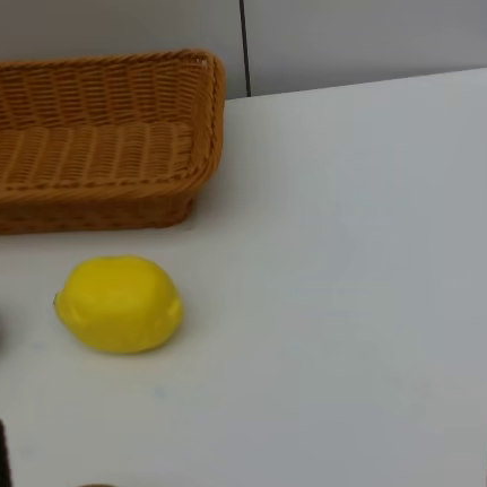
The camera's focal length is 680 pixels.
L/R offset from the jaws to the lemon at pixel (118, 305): Left 7.2 centimeters.
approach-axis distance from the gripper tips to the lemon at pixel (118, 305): 29.6 centimeters.
